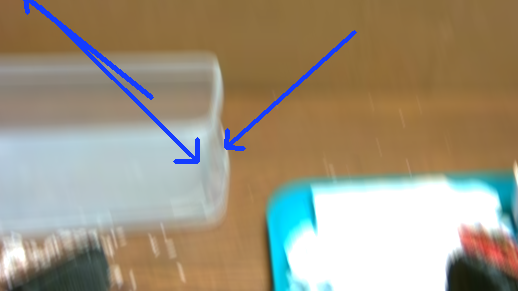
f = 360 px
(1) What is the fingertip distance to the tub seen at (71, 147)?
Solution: It measures 25.1 cm.
